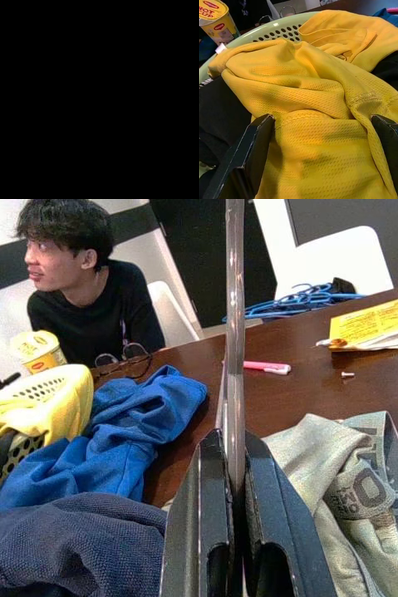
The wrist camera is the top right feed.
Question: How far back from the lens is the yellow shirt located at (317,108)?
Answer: Measured from the camera, the yellow shirt located at (317,108) is 10.8 centimetres away.

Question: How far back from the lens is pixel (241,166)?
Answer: Measured from the camera, pixel (241,166) is 6.8 centimetres away.

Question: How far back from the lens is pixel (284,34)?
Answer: Measured from the camera, pixel (284,34) is 30.1 centimetres away.

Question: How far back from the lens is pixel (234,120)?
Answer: Measured from the camera, pixel (234,120) is 14.7 centimetres away.

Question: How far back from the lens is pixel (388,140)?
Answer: Measured from the camera, pixel (388,140) is 8.7 centimetres away.

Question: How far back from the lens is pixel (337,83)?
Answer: Measured from the camera, pixel (337,83) is 11.3 centimetres away.

